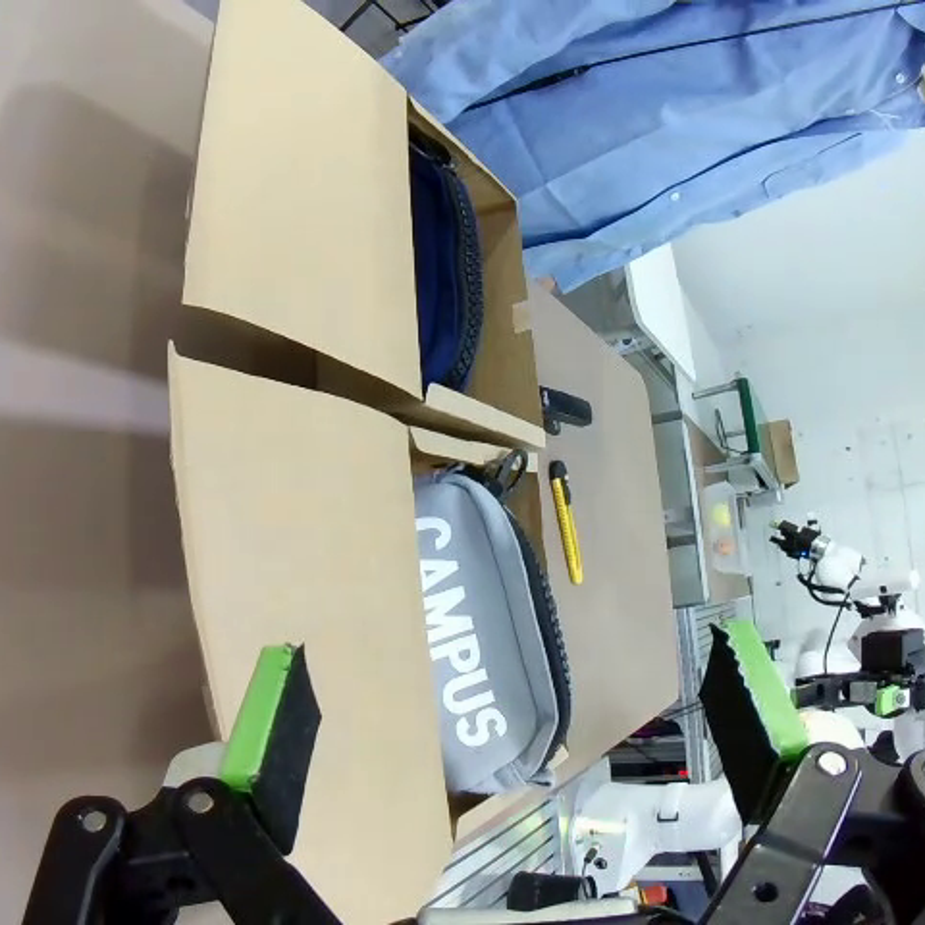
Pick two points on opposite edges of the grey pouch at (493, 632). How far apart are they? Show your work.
Actual size ≈ 18.6 cm
Edge pixels: (473, 478), (515, 787)
Apparent size = √((515 − 473)² + (787 − 478)²) = 312 px
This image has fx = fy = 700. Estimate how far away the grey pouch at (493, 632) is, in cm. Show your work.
Depth = focal length × actual size ÷ apparent size = 700 × 18.6 ÷ 312 = 41.7 cm
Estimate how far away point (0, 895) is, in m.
0.207
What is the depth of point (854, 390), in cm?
301.4
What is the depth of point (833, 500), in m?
3.016
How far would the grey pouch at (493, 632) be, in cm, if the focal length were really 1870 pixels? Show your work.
Depth = focal length × actual size ÷ apparent size = 1870 × 18.6 ÷ 312 = 111.5 cm
